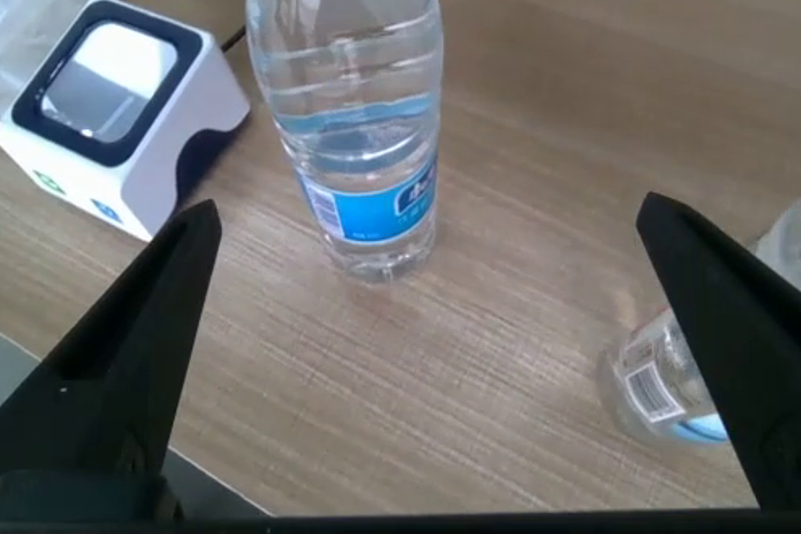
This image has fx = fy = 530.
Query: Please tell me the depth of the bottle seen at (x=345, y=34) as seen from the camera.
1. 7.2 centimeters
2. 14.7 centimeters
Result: 2
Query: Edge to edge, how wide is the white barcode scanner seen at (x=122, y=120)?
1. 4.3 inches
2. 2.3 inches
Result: 1
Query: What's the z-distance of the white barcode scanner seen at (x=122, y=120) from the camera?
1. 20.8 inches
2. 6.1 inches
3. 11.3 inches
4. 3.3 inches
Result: 3
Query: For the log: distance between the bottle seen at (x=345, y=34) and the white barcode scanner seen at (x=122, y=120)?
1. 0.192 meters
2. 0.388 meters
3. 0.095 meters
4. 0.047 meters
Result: 1
